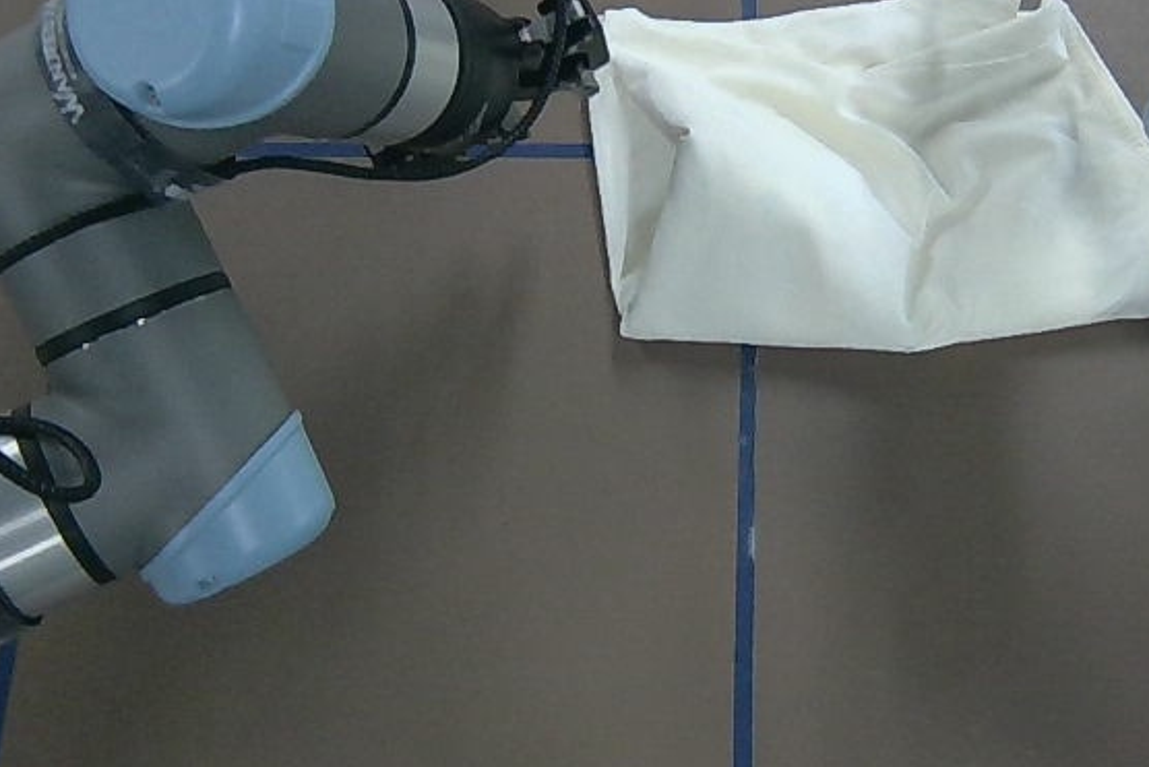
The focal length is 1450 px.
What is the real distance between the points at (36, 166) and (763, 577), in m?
0.431
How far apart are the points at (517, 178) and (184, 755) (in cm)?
37.5
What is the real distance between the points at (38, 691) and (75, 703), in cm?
2.2
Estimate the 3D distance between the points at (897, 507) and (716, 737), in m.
0.162
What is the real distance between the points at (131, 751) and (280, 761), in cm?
8.0
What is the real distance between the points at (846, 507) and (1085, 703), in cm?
16.8
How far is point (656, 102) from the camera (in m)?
0.903
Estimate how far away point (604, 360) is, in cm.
85.1
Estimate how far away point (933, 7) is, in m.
0.896
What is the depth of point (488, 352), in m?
0.853
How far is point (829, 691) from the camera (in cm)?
78.6
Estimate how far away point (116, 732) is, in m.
0.769
